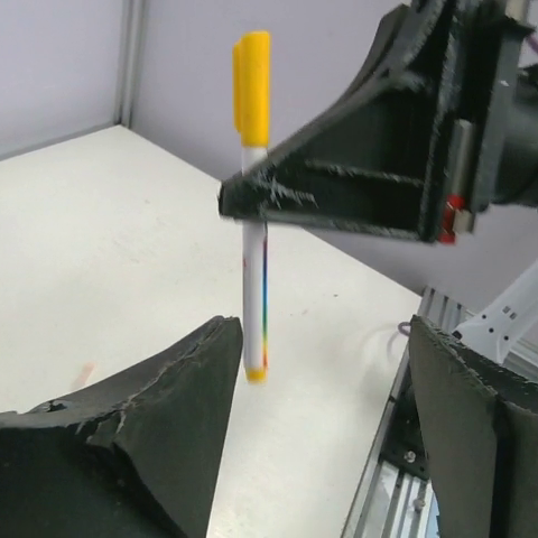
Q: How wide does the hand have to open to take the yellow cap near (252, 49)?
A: 14 millimetres.
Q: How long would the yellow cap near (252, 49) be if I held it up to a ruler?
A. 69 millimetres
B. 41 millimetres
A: B.
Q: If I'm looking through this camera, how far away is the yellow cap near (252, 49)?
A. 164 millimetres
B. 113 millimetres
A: A.
